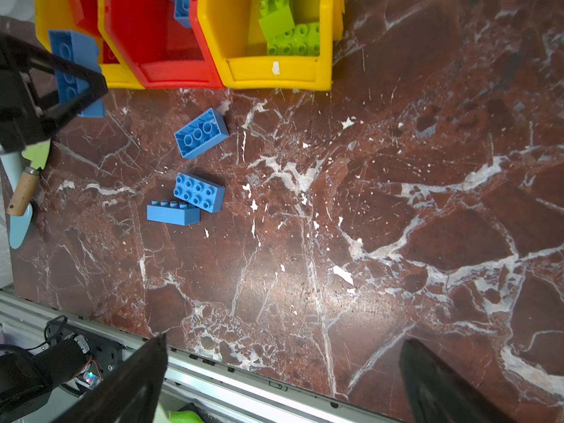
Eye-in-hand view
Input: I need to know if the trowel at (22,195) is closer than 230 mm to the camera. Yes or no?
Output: No.
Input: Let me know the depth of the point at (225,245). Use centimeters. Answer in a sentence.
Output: In camera coordinates, the point at (225,245) has a depth of 32.5 cm.
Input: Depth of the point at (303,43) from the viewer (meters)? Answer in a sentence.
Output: The depth of the point at (303,43) is 0.243 m.
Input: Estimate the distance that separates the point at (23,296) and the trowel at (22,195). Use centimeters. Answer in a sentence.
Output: The point at (23,296) and the trowel at (22,195) sit about 23.9 cm from each other.
